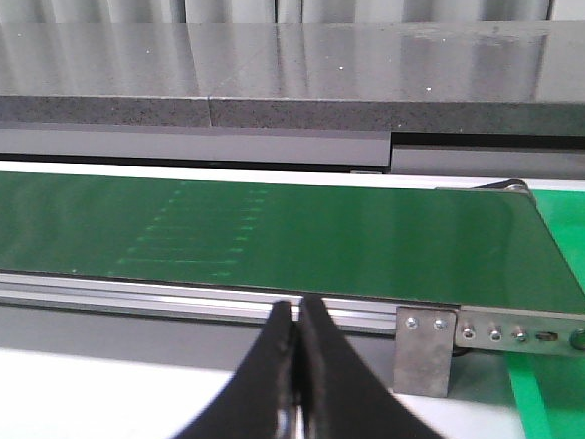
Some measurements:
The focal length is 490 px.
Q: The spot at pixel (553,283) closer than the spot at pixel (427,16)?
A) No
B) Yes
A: B)
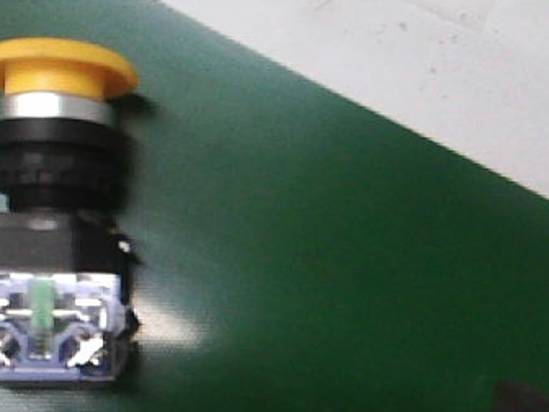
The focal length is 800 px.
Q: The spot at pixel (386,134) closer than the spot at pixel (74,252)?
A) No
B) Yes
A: A)
